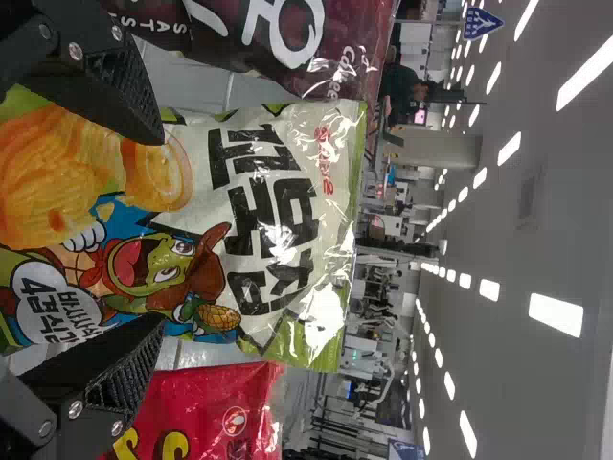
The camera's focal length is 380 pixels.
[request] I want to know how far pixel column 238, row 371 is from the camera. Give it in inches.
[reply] 8.7 inches
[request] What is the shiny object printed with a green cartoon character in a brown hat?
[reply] It is a bag of snack chips.
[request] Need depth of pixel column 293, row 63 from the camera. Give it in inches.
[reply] 8.9 inches
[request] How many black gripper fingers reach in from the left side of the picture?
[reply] Two
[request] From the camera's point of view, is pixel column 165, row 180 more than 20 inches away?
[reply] Nope
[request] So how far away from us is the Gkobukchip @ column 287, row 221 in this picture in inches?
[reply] 7.9 inches
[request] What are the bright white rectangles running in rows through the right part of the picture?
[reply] Ceiling lights
